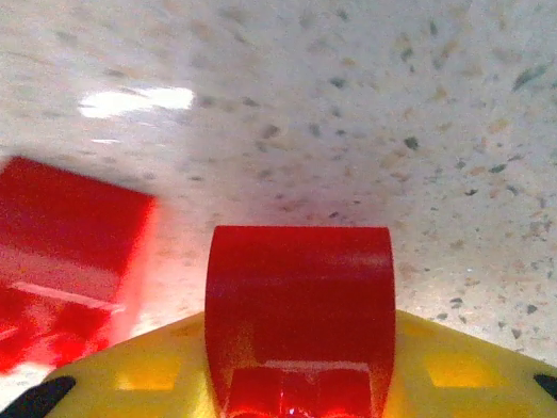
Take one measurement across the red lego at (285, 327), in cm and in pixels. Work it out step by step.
Physical size ≈ 3.1 cm
Endpoints: (204, 327), (394, 329)
Apparent size = √((394 − 204)² + (329 − 327)²) = 190 px
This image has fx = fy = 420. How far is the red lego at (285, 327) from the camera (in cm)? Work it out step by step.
Depth = focal length × physical size / apparent size = 420 × 3.1 / 190 = 6.9 cm
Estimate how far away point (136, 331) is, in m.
0.122
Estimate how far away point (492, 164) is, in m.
0.077
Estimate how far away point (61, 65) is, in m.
0.073
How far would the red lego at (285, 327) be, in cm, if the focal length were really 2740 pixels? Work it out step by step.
Depth = focal length × physical size / apparent size = 2740 × 3.1 / 190 = 44.7 cm
